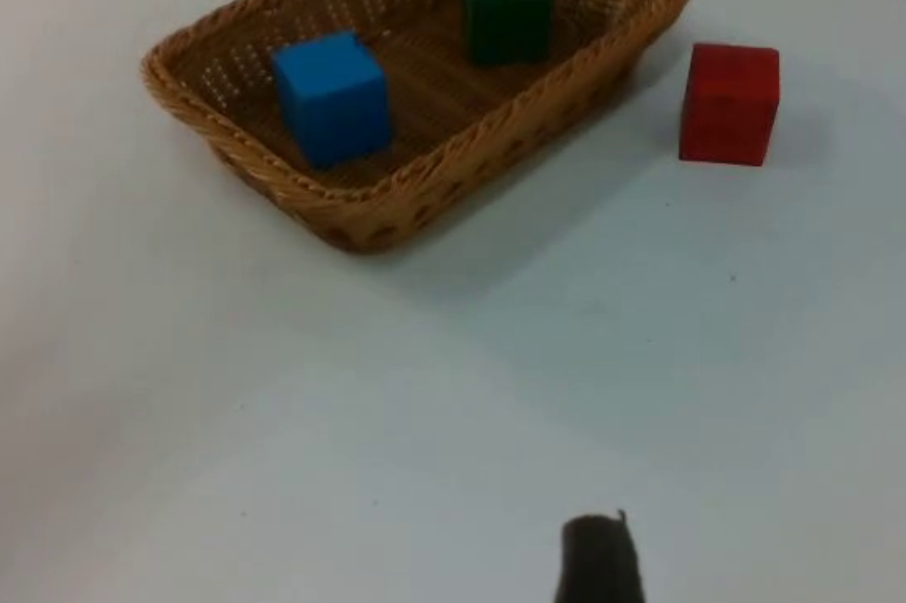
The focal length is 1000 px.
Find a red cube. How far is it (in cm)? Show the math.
Pixel: (732, 79)
Edges: (726, 162), (736, 47)
Size in pixels = sqrt((736 - 726)^2 + (162 - 47)^2) = 115 px
Actual size: about 6.5 cm
Depth = focal length * actual size / size in pixels = 1000 * 6.5 / 115 = 56.5 cm
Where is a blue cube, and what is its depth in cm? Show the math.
Pixel: (330, 78)
Edges: (318, 40), (350, 157)
Size in pixels = sqrt((350 - 318)^2 + (157 - 40)^2) = 121 px
Actual size: about 6.8 cm
Depth = focal length * actual size / size in pixels = 1000 * 6.8 / 121 = 56.2 cm
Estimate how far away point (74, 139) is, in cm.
61.7
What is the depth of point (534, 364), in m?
0.50
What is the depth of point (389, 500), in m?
0.45
